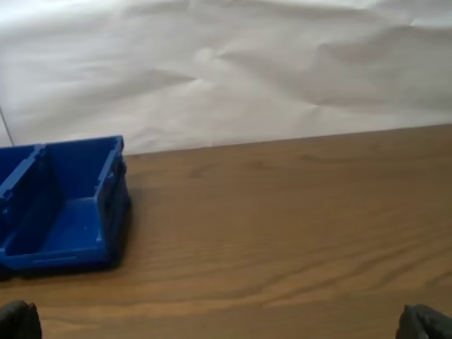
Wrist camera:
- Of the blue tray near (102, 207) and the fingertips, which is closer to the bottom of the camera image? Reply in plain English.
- The fingertips are nearer the bottom of the camera image than the blue tray near (102, 207).
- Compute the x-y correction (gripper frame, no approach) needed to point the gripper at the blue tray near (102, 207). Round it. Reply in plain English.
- The gripper should go 0.11 m to the left and 0.11 m down.
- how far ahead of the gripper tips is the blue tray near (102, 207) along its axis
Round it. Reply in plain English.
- 0.23 m more.
